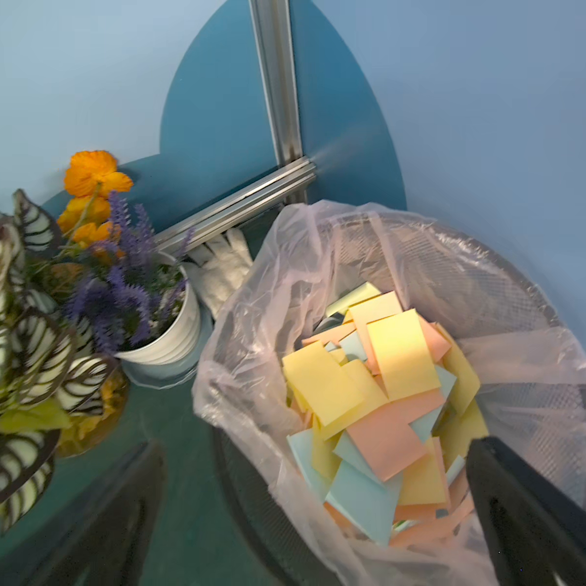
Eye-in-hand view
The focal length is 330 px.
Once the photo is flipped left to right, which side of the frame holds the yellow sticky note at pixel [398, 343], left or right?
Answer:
Left
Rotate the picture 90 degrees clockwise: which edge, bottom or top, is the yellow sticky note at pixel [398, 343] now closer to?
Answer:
Bottom
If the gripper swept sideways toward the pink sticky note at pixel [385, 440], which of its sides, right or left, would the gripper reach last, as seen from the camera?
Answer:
Right
